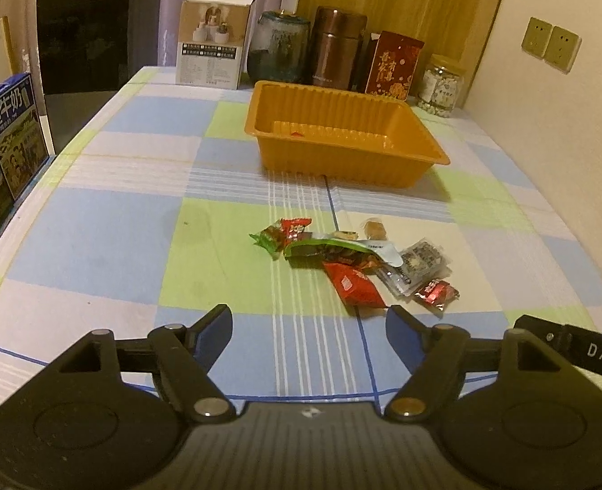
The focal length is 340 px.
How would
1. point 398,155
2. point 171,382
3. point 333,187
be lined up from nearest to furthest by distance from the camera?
1. point 171,382
2. point 398,155
3. point 333,187

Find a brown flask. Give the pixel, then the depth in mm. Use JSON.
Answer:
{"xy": [336, 46], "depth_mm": 602}

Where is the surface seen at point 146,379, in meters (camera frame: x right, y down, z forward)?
(-0.114, 0.099, 0.214)

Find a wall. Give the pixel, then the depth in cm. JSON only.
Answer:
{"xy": [589, 169], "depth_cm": 42.6}

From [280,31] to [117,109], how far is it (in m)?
0.345

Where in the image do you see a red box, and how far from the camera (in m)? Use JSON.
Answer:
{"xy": [392, 64], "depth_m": 0.639}

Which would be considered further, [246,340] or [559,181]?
[559,181]

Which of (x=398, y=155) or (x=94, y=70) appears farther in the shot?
(x=94, y=70)

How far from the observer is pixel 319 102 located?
0.535 metres

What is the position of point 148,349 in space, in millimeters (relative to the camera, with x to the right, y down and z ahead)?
(-44, 30, 86)

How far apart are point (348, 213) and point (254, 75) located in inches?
16.63

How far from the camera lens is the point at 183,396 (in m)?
0.064

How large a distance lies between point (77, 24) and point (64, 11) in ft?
0.210

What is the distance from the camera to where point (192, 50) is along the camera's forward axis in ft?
1.810

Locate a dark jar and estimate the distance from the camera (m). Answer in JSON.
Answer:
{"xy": [278, 46], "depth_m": 0.583}

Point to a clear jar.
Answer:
[440,86]

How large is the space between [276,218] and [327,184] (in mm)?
106

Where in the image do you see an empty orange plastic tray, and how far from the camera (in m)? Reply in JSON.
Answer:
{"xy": [341, 132], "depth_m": 0.556}

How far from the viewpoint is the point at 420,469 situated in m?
0.044

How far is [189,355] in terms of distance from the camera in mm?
82

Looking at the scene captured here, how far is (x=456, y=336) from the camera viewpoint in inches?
3.55

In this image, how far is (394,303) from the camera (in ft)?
1.020

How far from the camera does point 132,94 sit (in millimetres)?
543
